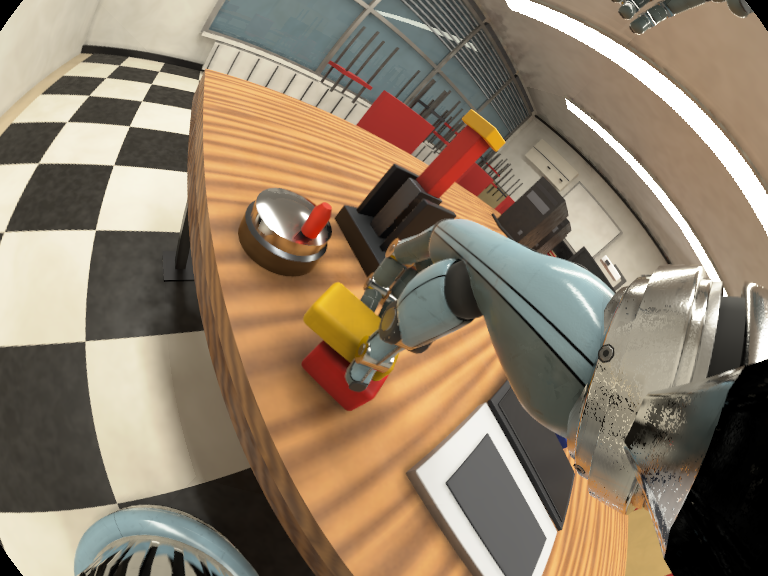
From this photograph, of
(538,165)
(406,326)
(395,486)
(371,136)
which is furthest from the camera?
(538,165)

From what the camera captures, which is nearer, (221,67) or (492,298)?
(492,298)

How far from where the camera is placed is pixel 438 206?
0.344m

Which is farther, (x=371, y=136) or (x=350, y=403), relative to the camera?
(x=371, y=136)

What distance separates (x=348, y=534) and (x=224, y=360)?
181 mm

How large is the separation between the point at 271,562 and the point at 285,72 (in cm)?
427.4

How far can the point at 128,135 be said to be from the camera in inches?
39.50

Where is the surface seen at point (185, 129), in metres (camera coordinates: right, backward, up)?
(-1.408, -1.394, 1.124)

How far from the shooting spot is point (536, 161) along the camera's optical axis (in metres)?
5.930

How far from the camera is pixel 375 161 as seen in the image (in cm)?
74.7

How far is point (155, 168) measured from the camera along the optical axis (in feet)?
3.469

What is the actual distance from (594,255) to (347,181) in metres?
7.071

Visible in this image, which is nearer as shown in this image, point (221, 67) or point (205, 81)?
point (205, 81)

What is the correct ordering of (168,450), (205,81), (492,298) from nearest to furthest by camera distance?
(492,298), (205,81), (168,450)

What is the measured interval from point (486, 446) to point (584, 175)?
7635mm

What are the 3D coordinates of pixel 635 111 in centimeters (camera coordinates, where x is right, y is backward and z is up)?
(332.5, -204.9, 233.3)

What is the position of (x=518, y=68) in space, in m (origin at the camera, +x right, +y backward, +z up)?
(2.886, -4.166, 4.710)

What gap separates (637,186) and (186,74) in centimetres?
742.2

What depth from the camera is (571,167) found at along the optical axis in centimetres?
535.1

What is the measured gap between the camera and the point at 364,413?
0.756ft

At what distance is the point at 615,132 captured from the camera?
2.996 metres

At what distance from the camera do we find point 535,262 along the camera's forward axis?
73mm

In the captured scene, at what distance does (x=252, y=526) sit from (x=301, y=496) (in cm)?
76.0
